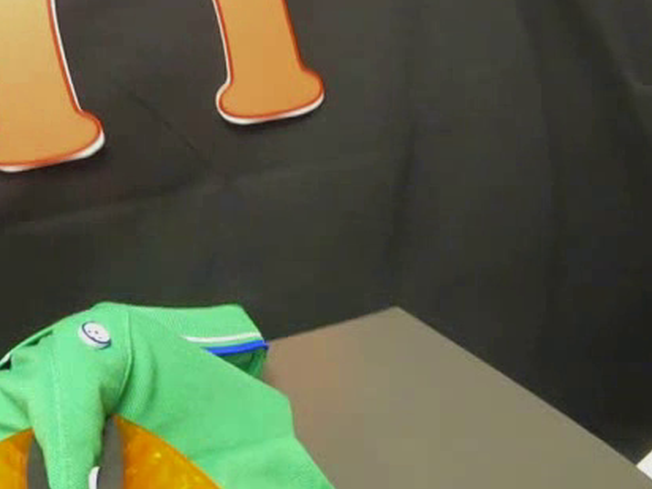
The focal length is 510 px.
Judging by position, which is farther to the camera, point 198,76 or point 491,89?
point 491,89

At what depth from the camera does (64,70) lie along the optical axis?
0.545 metres

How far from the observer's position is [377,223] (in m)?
0.800

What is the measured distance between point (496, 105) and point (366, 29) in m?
0.296

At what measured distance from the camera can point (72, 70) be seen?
1.805 ft

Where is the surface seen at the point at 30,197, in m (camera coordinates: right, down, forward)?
(-0.372, -0.069, 0.567)

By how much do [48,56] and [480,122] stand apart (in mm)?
702

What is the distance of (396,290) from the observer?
849mm

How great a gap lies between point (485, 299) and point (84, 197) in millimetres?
745

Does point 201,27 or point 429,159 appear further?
point 429,159

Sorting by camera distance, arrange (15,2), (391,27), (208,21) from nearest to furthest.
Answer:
(15,2) → (208,21) → (391,27)

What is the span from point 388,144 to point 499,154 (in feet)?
0.826

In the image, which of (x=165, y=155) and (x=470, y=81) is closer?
(x=165, y=155)

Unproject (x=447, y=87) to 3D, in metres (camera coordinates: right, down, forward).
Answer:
(0.227, -0.276, 0.804)

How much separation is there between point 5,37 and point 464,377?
65.3 cm

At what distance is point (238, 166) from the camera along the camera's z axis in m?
0.681

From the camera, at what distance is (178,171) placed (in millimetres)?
646

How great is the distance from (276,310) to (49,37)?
54.6cm

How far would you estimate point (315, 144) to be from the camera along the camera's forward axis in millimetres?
724

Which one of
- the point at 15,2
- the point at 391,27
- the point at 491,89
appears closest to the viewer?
the point at 15,2

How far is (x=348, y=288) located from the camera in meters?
0.807

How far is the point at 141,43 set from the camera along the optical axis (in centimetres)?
58.4

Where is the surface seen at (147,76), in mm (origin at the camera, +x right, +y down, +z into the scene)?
(-217, -250, 597)
